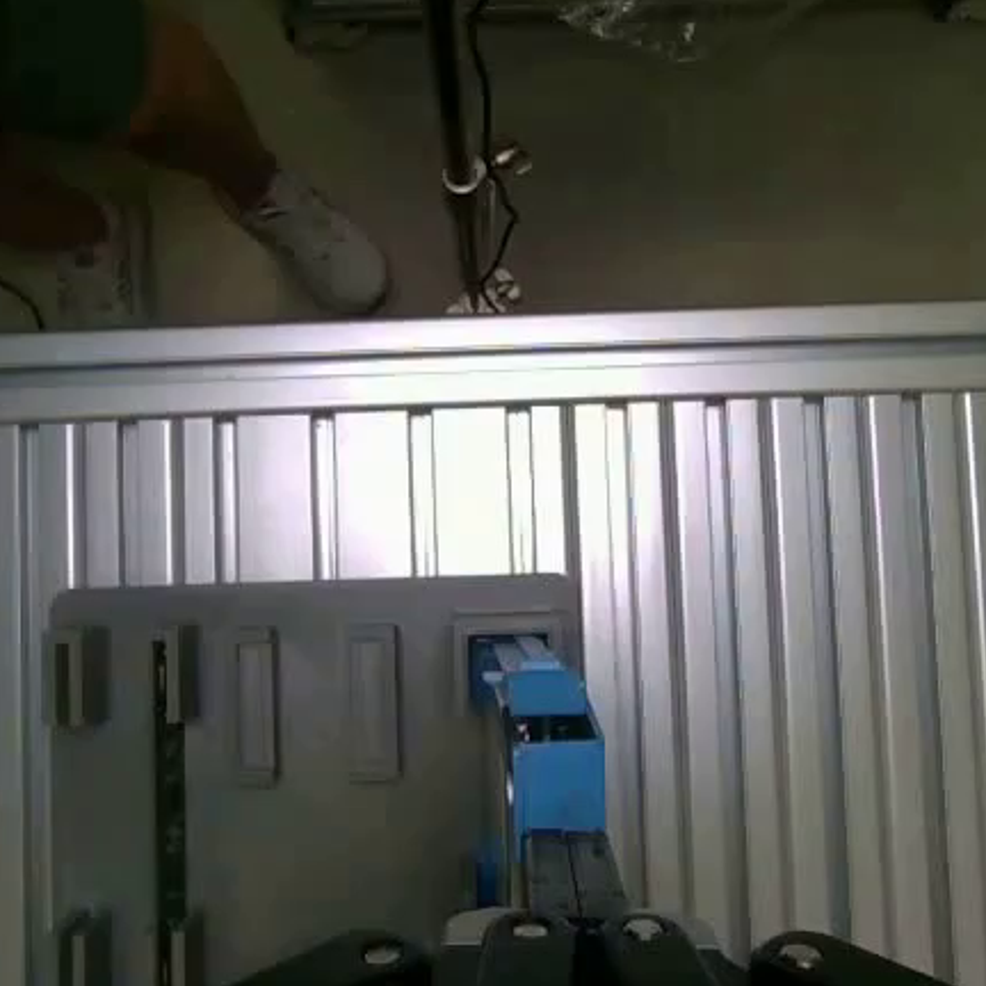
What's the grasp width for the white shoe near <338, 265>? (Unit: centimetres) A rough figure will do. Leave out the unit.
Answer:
10
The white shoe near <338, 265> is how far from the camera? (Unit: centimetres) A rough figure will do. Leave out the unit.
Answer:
113
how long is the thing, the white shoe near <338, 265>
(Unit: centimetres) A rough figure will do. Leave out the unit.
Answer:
19
